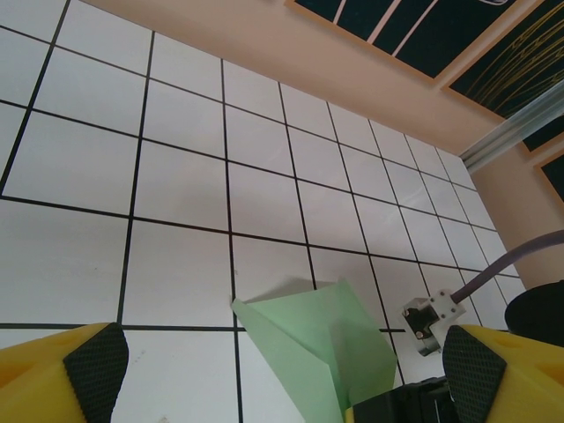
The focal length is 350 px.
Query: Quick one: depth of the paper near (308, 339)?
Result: 35.2 centimetres.
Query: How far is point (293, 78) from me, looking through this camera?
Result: 58.6 centimetres.
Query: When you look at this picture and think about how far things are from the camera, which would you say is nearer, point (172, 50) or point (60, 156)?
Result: Point (60, 156).
